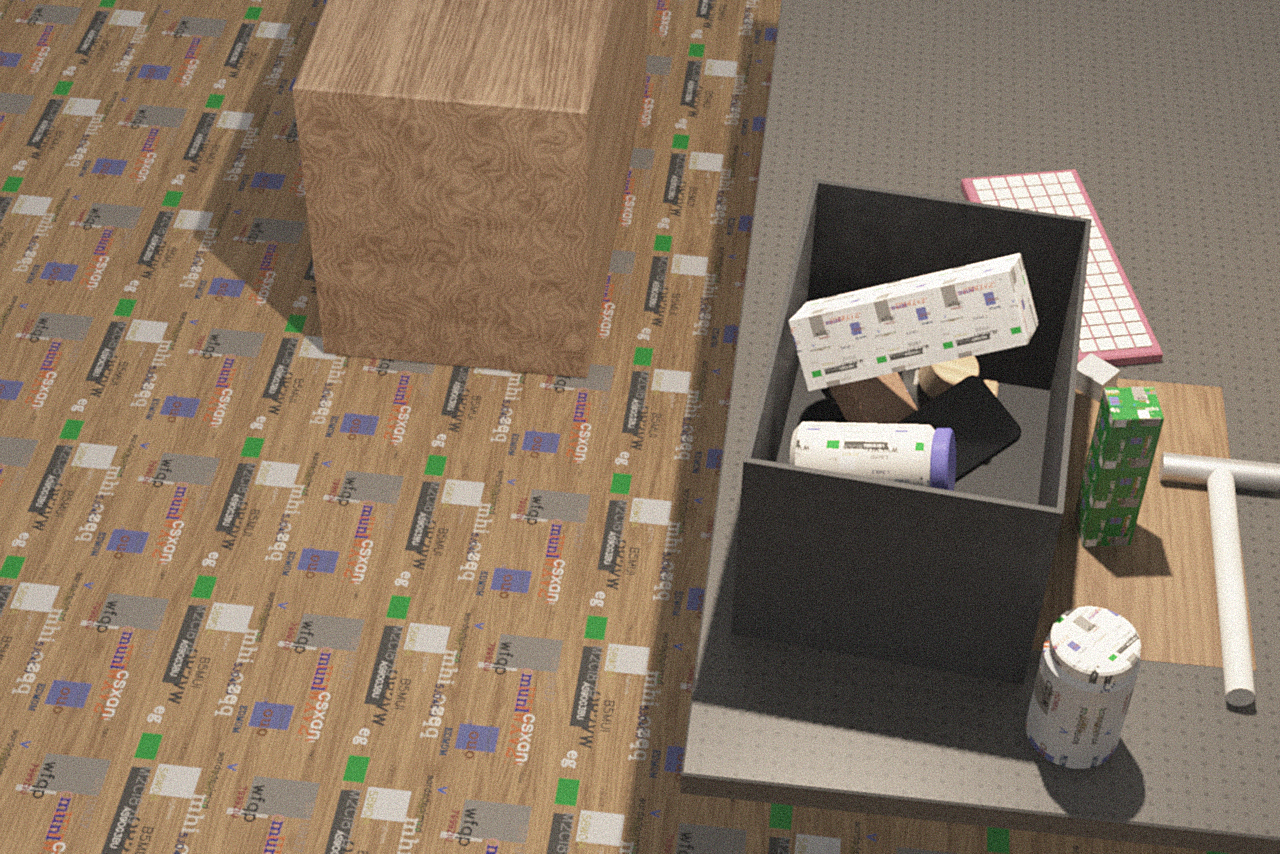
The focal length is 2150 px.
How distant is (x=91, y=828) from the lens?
2647 mm

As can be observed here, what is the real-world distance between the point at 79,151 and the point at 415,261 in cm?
82.2

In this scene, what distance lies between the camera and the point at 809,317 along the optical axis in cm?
185.5

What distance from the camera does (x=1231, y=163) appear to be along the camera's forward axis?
94.59 inches

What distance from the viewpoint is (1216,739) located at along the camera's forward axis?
6.021ft

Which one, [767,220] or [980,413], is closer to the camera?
[980,413]

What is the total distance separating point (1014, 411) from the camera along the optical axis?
2110mm

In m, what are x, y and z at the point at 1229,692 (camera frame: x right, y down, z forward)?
(0.508, 0.229, 1.848)

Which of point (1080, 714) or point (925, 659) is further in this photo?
point (925, 659)

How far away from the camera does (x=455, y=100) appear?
289.2 cm

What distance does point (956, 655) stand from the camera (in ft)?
6.117

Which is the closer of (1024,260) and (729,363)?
(1024,260)

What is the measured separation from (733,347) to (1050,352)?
3.988 feet

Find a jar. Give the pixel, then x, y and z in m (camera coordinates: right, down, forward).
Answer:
(1083, 687), at (0.358, 0.210, 1.733)

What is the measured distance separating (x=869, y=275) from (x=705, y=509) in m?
1.010

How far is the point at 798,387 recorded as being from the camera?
212.9 centimetres

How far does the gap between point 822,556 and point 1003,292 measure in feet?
0.881

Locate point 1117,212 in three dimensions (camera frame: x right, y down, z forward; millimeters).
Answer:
(520, -234, 2338)
